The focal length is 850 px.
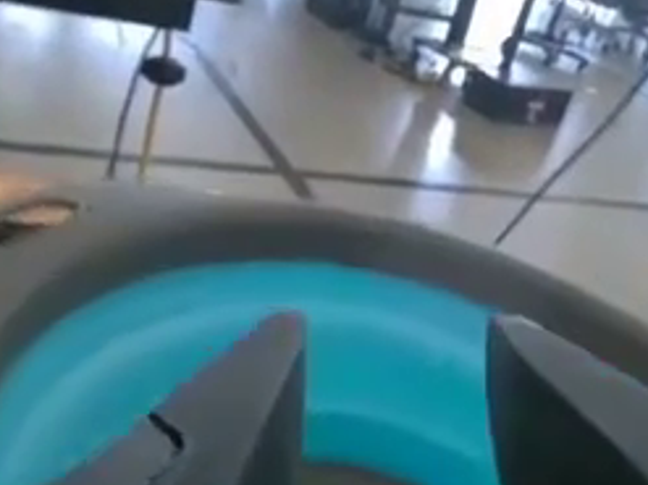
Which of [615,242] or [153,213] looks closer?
[153,213]

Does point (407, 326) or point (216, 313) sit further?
point (407, 326)

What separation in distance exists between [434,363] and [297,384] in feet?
0.52

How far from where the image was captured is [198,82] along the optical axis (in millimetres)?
3556

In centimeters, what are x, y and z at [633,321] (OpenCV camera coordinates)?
(8.6, 2.2, 23.6)

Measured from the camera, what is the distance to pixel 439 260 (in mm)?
249

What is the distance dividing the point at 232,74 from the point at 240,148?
0.80 meters

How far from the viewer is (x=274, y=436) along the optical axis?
0.08 meters

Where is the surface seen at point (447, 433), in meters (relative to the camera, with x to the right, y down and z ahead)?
(0.035, 0.054, 0.245)

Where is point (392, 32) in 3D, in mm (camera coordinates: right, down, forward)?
(377, -1163, 4671)

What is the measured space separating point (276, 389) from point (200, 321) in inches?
5.42

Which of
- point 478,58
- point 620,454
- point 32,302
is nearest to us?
point 620,454

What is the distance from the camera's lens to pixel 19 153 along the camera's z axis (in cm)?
257.2

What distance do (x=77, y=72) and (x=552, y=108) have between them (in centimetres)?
239.1

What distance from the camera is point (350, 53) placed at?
458.4 cm

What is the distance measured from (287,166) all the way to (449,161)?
841mm

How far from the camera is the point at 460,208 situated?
3.15 m

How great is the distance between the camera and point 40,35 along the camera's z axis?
11.587ft

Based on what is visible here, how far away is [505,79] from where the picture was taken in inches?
165.76

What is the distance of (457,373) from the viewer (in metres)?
0.24

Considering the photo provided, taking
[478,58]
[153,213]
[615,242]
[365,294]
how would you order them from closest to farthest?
[153,213] → [365,294] → [615,242] → [478,58]

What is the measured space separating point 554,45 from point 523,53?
0.689 ft
